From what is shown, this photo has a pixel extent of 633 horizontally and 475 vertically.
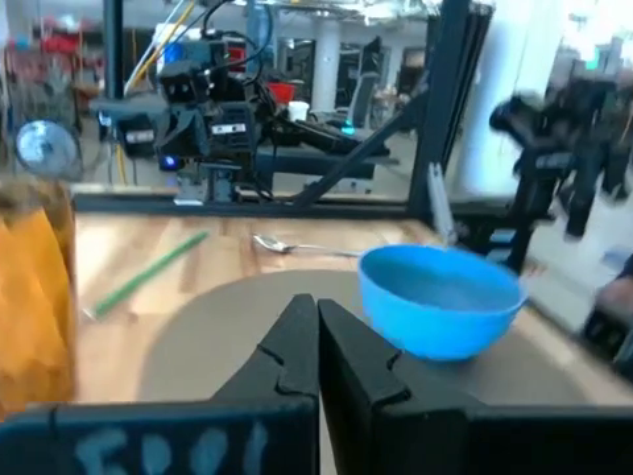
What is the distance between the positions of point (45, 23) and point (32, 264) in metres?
4.020

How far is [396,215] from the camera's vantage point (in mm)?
669

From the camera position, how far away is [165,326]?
0.339m

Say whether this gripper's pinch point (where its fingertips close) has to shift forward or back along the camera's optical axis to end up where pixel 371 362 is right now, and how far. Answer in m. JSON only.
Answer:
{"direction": "back", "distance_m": 0.038}

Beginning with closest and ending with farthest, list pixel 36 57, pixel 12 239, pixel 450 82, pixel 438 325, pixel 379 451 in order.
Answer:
pixel 379 451
pixel 12 239
pixel 438 325
pixel 450 82
pixel 36 57

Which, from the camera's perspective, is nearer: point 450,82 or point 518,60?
point 450,82

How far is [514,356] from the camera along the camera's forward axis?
0.365m

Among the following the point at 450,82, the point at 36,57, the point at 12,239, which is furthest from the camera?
the point at 36,57

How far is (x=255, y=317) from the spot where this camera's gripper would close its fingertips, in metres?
0.264

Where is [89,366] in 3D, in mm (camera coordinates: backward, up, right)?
(-289, -91, -162)

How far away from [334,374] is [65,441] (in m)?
0.056

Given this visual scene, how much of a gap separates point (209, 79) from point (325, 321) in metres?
0.506

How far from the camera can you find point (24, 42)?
10.805ft

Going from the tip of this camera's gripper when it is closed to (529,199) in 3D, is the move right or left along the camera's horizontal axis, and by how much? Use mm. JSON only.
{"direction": "right", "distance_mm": 399}

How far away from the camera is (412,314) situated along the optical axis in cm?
33.1

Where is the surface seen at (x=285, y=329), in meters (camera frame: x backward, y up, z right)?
(-0.084, -0.018, -0.006)

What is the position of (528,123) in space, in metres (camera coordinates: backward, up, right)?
(-0.844, 0.217, 0.400)

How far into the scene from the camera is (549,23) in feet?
11.648

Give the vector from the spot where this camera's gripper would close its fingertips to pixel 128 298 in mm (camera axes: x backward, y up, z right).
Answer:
(-258, -35, -169)

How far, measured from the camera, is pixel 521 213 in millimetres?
853

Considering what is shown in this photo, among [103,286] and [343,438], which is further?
[103,286]

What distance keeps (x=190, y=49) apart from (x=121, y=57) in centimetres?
10.3

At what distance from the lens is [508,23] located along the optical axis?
12.186 feet

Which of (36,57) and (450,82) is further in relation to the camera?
(36,57)

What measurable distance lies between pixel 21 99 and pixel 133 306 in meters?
4.105

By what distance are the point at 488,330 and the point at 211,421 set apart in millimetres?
331

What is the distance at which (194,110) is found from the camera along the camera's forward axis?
0.528 m
